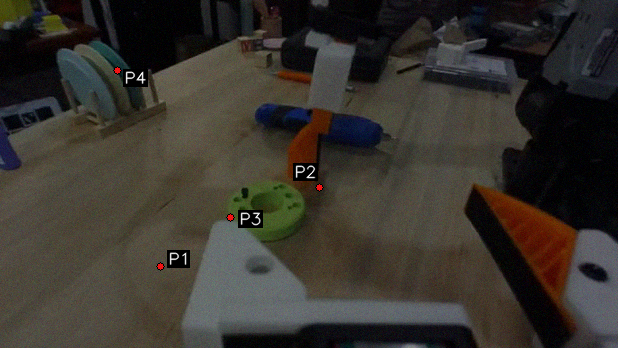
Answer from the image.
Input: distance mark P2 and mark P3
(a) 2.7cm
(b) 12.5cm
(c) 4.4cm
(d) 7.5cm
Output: b
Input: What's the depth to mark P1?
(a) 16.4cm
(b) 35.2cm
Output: b
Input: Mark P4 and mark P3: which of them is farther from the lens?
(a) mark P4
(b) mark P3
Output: a
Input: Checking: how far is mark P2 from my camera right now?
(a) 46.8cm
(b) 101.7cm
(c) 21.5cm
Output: a
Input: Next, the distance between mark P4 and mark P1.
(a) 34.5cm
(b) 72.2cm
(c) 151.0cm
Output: a
